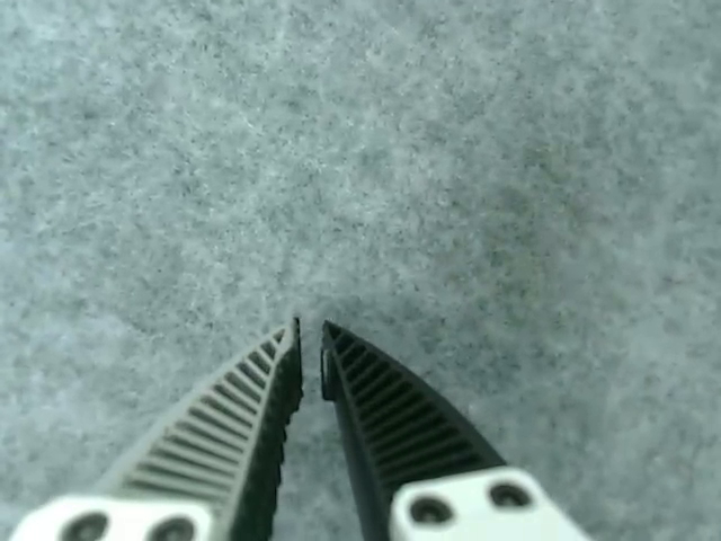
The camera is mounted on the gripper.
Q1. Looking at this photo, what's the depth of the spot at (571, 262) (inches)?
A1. 6

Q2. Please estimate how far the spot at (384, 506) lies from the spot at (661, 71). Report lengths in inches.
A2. 6

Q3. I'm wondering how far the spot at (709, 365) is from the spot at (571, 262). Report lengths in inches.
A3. 2

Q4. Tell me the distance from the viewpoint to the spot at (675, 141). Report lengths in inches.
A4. 6

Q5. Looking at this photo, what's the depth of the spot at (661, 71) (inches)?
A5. 6

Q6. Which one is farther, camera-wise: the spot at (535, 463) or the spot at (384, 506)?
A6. spot at (535, 463)

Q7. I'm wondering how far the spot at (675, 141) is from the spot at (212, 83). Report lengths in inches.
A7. 5

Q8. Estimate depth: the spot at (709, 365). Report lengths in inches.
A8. 6

